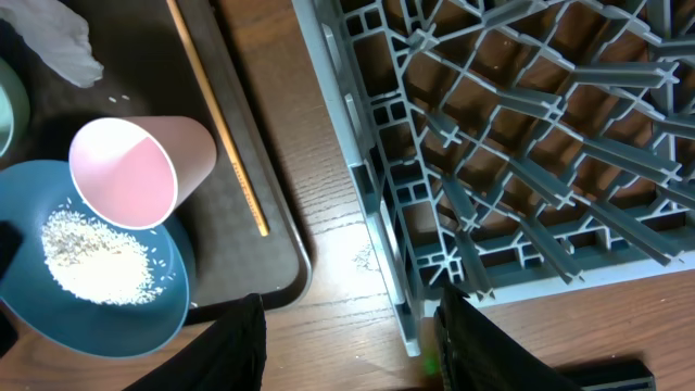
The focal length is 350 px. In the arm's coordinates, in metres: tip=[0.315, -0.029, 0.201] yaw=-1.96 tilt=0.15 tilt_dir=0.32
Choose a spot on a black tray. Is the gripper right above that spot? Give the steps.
Black tray: at (247, 264)
Spot straight below the gripper: (365, 194)
Error right in the image: about -0.118 m
Error up in the image: about -0.110 m
Image right, in the arm's axes = (cos(yaw), sin(yaw)) = (cos(-1.96), sin(-1.96)) = (-0.379, -0.925)
Image up, in the arm's axes = (-sin(yaw), cos(yaw)) = (0.925, -0.379)
Move = error right * image right + error up * image up = -0.118 * (-0.379, -0.925) + (-0.110) * (0.925, -0.379) = (-0.057, 0.151) m
Goal = tip + move = (0.315, -0.029) + (-0.057, 0.151) = (0.258, 0.122) m
Distance to move = sqrt((-0.057)^2 + 0.151^2) = 0.161 m
Lined up (within 0.02 m)? 0.161 >= 0.02, so no
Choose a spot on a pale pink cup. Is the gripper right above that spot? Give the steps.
Pale pink cup: at (143, 158)
Spot straight below the gripper: (365, 194)
Error right in the image: about -0.185 m
Error up in the image: about 0.001 m
Image right, in the arm's axes = (cos(yaw), sin(yaw)) = (cos(-1.96), sin(-1.96)) = (-0.379, -0.925)
Image up, in the arm's axes = (-sin(yaw), cos(yaw)) = (0.925, -0.379)
Move = error right * image right + error up * image up = -0.185 * (-0.379, -0.925) + 0.001 * (0.925, -0.379) = (0.071, 0.171) m
Goal = tip + move = (0.315, -0.029) + (0.071, 0.171) = (0.386, 0.142) m
Distance to move = sqrt(0.071^2 + 0.171^2) = 0.185 m
Lined up (within 0.02 m)? 0.185 >= 0.02, so no
